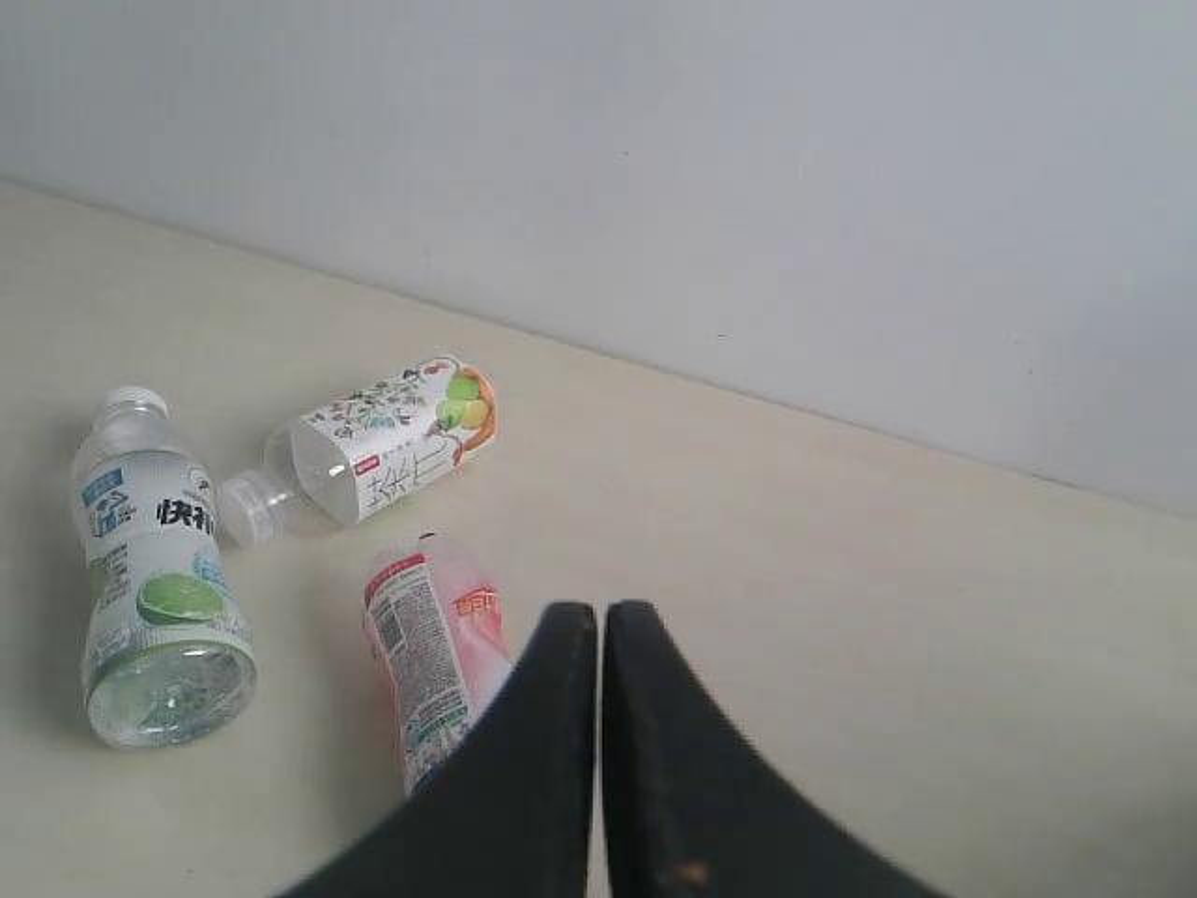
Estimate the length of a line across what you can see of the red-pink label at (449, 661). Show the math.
Physical size ~ 5.3 cm
Edge pixels: (390, 677), (503, 647)
Apparent size = sqrt((503 - 390)**2 + (677 - 647)**2) = 117 px
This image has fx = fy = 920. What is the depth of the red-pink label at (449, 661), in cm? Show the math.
Distance = focal length * physical size / apparent size = 920 * 5.3 / 117 = 41.7 cm
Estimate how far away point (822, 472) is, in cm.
64.5
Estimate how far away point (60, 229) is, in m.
0.78
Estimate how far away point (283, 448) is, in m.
0.55
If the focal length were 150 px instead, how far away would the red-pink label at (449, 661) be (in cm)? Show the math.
Distance = focal length * physical size / apparent size = 150 * 5.3 / 117 = 6.8 cm
